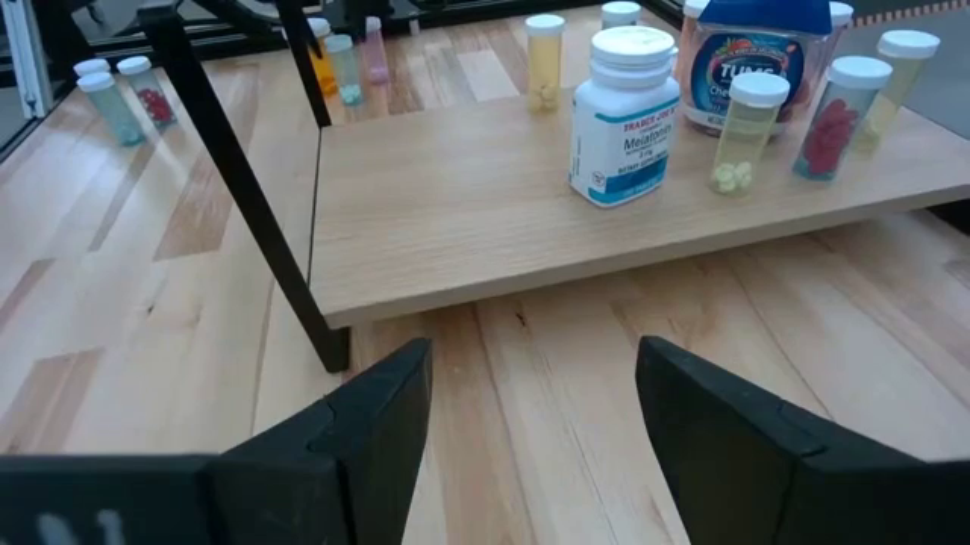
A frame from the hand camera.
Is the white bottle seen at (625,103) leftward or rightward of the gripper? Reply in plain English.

Right, that's it.

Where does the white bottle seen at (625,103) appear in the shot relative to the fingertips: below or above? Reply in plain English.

In the shot, the white bottle seen at (625,103) is above the fingertips.

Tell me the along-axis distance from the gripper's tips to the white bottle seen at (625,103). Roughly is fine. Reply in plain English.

Close to 15 centimeters.

